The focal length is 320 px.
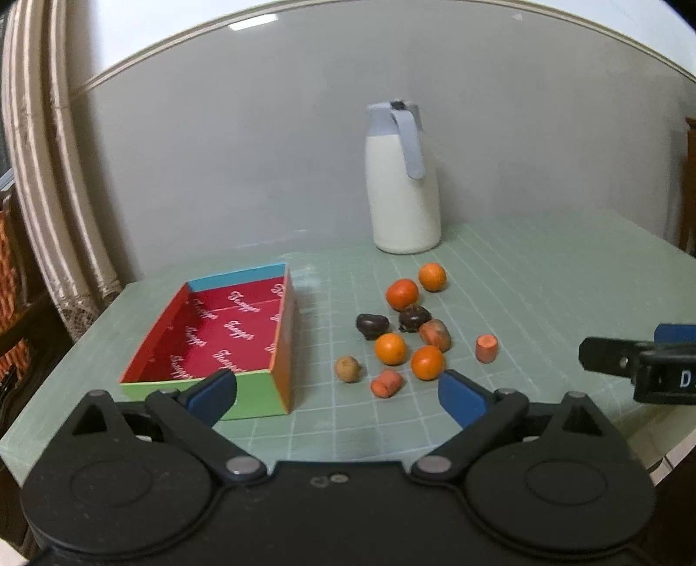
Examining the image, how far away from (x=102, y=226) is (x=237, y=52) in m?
0.523

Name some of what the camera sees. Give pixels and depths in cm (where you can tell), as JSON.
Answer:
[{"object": "curtain", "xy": [57, 173]}, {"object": "white insulated jug", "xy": [402, 183], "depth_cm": 48.6}, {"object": "brown round fruit", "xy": [348, 368], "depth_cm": 29.6}, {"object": "colourful open box", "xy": [217, 335], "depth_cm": 40.9}]

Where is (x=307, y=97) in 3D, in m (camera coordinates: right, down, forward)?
(-0.067, -0.385, 0.554)

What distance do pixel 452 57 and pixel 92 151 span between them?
84.7 centimetres

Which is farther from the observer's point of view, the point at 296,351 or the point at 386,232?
the point at 386,232

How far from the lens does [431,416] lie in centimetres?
24.9

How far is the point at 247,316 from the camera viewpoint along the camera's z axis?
0.441m

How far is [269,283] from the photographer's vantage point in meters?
0.460

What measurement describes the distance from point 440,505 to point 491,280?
1.425 ft

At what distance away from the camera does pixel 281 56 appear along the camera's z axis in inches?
20.11

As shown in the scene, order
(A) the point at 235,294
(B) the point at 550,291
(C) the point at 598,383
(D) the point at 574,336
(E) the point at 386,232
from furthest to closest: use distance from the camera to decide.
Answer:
(E) the point at 386,232
(A) the point at 235,294
(B) the point at 550,291
(D) the point at 574,336
(C) the point at 598,383

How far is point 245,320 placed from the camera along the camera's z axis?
435 mm

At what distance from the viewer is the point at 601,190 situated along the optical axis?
0.629m

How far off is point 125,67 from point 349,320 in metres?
0.750

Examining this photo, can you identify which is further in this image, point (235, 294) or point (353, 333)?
point (235, 294)

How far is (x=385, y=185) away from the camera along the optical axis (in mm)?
498

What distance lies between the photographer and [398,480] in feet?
0.183

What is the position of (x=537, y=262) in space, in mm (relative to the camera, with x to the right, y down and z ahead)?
(313, -49, 451)
